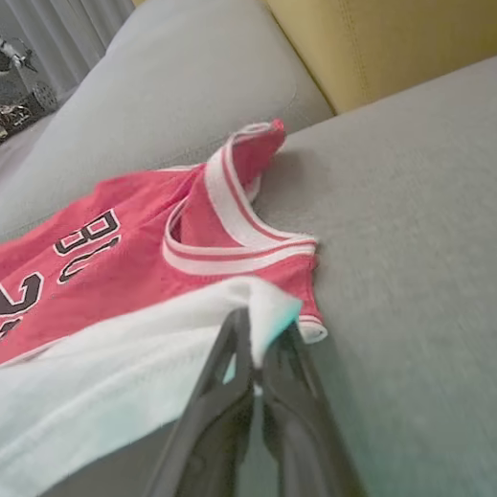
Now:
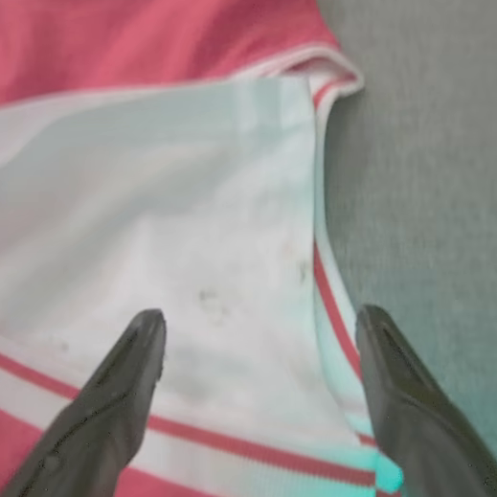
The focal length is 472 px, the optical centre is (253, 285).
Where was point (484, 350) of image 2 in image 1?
[443, 450]
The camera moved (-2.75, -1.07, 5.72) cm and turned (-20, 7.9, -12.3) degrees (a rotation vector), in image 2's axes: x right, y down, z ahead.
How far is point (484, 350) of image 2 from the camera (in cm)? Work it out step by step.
In image 1: (443, 450)
Lens distortion: small
With the camera's turn undone = (443, 450) rotated by (20, -7.9, 12.3) degrees = (343, 303)
Shift in x = 343 - 484 = -141 px
Pixels from centre = 343 - 253 = 90 px
Depth = (focal length × move right - pixels from centre × move ahead) / shift = (472 × (-2.75) - 90 × 5.72) / (-141) = (-1298 - 514.8) / (-141) = -1812.8 / (-141) = 12.9 cm
